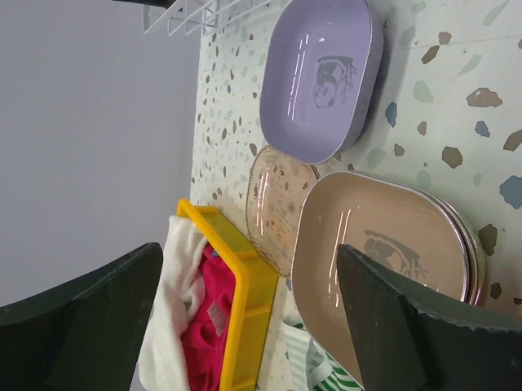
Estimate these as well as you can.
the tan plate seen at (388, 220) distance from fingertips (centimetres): 13.5
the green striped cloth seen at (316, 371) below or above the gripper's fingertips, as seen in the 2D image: below
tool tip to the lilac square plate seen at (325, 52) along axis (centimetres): 23.3
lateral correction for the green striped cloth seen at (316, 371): right
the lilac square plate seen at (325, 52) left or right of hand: right
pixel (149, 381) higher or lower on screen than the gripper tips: lower
